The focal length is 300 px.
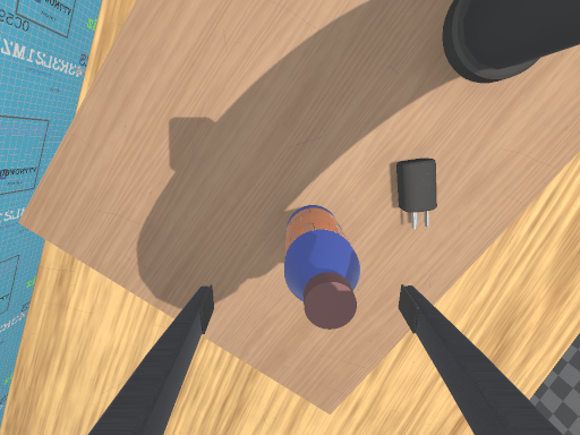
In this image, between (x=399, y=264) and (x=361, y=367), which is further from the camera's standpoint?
(x=361, y=367)

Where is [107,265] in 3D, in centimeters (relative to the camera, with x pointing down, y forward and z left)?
(5.3, 33.0, 20.2)

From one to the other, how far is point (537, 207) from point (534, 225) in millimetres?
20

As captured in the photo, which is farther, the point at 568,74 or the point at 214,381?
the point at 214,381

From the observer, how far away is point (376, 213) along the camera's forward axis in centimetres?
31.4

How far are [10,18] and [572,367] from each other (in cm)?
103.6

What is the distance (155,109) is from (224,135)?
7.0cm

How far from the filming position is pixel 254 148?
0.982ft

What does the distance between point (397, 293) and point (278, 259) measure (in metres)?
0.14

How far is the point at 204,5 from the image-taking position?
26.9 centimetres

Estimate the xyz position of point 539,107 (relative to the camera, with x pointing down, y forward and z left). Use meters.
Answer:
(-0.106, 0.289, -0.241)

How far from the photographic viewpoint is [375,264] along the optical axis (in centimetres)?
32.8

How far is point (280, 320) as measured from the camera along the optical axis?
0.34 metres

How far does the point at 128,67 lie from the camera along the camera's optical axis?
28.2cm

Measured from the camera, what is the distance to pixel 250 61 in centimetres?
28.0

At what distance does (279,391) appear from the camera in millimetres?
370

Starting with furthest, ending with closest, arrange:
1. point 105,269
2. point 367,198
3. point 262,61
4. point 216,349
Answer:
point 216,349, point 105,269, point 367,198, point 262,61
